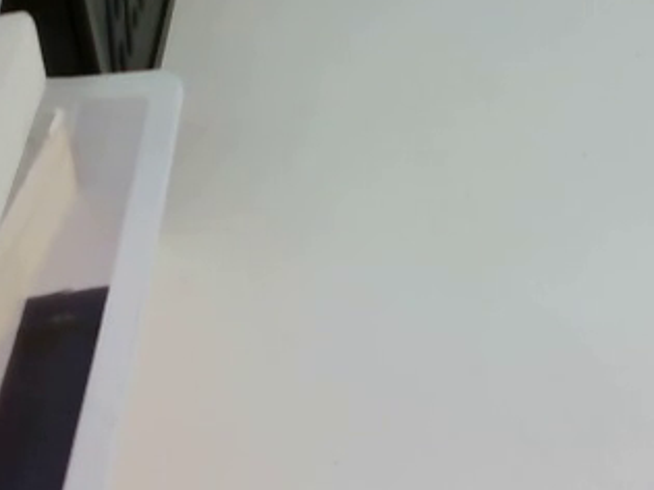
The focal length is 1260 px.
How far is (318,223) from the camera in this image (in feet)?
1.241

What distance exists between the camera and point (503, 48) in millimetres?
442

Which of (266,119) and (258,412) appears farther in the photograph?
(266,119)

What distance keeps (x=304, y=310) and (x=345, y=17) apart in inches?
5.98

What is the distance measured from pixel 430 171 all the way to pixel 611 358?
9.2cm

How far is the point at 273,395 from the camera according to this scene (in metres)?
0.328

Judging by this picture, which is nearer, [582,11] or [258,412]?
[258,412]

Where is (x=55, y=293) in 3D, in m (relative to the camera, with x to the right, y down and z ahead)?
(-0.063, 0.011, 0.295)

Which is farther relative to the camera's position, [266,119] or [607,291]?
[266,119]

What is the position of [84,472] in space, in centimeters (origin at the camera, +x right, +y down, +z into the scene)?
(-4.9, 4.6, 25.7)

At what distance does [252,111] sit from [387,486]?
160 mm

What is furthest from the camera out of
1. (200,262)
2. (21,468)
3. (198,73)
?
(198,73)

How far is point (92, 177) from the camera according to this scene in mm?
324

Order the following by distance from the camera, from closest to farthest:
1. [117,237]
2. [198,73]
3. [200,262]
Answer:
[117,237] < [200,262] < [198,73]

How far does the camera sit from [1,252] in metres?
0.281

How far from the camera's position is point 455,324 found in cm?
34.4

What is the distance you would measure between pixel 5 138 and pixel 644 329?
17.4 cm

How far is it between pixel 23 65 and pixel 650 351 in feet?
0.577

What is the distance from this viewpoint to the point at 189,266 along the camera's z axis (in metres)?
0.367

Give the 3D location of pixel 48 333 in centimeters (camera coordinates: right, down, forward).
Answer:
(-6.3, 2.0, 28.6)

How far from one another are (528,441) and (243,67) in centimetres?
18.7

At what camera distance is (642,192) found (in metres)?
0.381

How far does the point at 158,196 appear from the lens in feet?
1.044
